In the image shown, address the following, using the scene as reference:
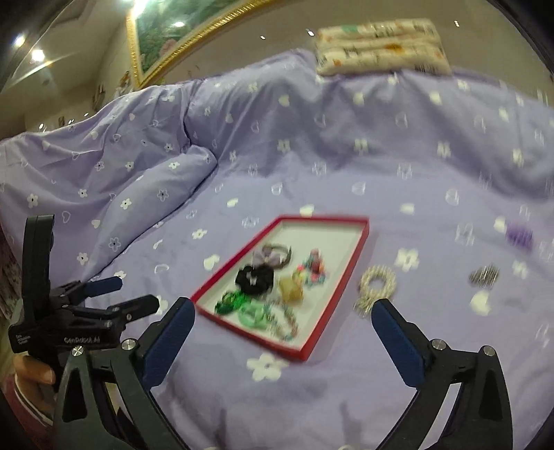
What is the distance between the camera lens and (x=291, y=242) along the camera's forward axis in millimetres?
436

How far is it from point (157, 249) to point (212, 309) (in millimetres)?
324

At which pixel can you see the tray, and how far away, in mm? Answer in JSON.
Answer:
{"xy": [325, 218], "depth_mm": 442}

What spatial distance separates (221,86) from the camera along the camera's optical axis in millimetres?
703

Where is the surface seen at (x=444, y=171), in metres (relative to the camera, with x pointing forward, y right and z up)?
(0.422, 0.429, 0.176)

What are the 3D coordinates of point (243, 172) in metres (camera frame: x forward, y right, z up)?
(0.729, -0.135, 0.235)

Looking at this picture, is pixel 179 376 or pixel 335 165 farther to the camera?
pixel 335 165

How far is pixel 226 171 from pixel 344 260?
0.62 m

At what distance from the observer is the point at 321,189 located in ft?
1.82

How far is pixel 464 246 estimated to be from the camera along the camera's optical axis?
0.903 feet

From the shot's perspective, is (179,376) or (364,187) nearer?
(179,376)

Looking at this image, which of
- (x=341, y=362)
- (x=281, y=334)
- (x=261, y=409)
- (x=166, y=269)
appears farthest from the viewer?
(x=166, y=269)

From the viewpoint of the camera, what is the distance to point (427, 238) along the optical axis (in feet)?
1.06

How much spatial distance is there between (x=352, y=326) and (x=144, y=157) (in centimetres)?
96.3

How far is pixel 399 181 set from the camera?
47.3cm

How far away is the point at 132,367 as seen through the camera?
0.05 metres

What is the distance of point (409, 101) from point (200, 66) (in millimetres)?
1098

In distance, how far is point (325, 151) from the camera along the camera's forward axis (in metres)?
0.58
